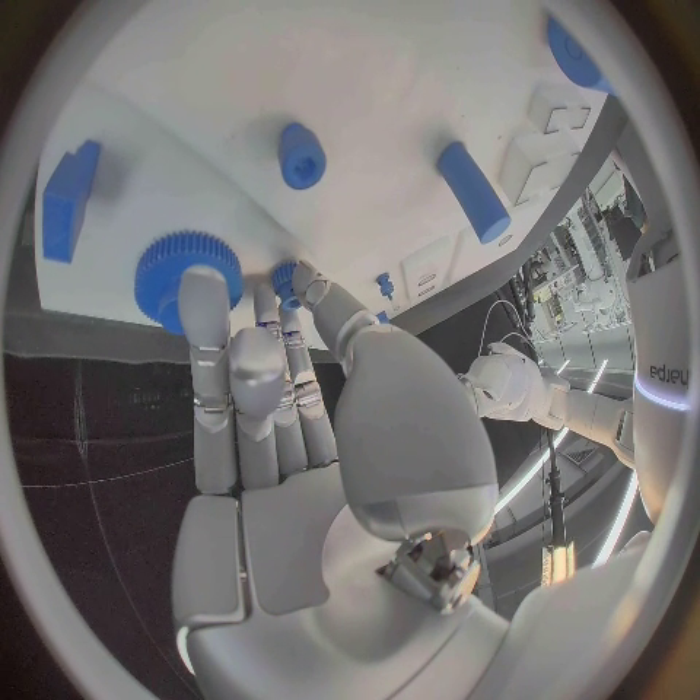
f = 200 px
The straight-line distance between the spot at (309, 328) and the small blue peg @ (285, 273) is 11.7 centimetres.
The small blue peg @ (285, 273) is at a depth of 11.8 centimetres.
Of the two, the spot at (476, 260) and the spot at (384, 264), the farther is the spot at (476, 260).
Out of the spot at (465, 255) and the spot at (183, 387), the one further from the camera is the spot at (183, 387).
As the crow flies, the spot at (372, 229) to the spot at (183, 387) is 75.1 centimetres.
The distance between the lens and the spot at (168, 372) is 52.0 centimetres.
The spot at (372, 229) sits 10.5 centimetres from the camera.
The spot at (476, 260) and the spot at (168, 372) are 85.9 centimetres apart.
